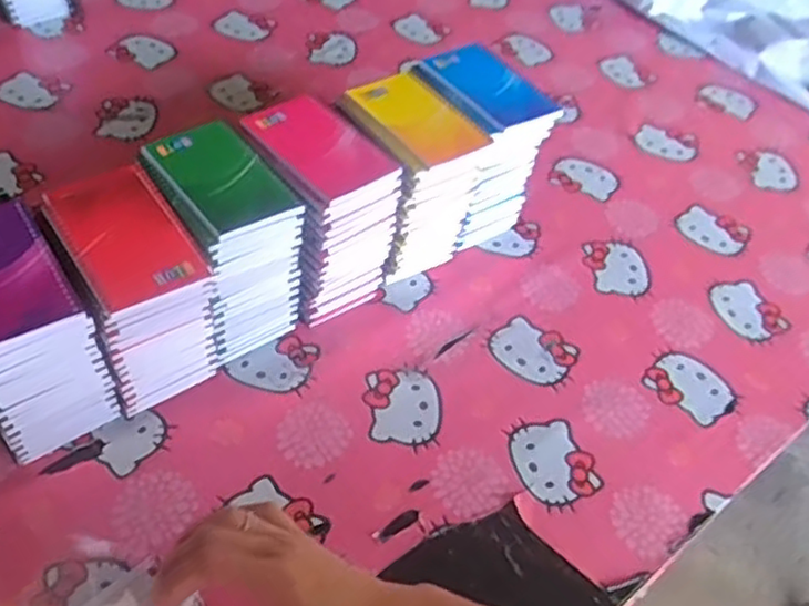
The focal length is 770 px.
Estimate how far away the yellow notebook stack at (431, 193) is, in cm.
76.5
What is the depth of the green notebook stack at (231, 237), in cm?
68.5
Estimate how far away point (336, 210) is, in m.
0.678
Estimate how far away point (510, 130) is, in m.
0.762
